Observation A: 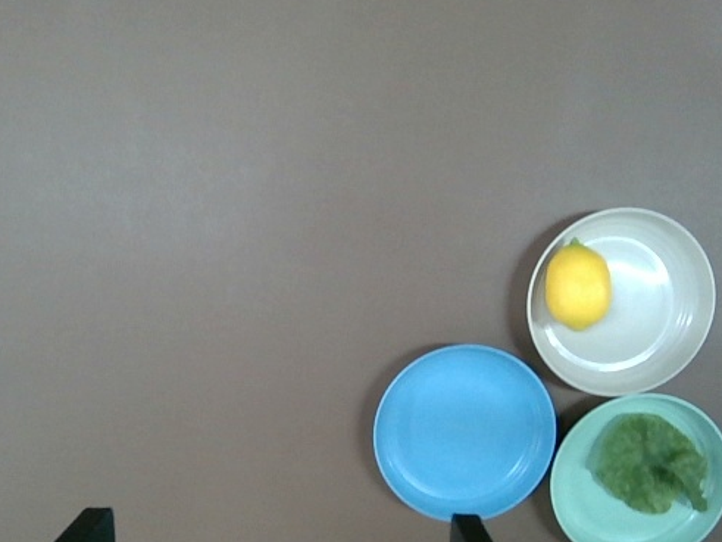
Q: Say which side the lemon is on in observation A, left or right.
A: Right.
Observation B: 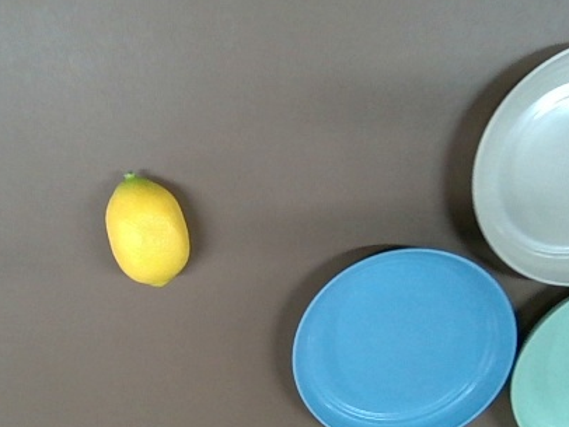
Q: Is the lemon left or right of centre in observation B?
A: Left.
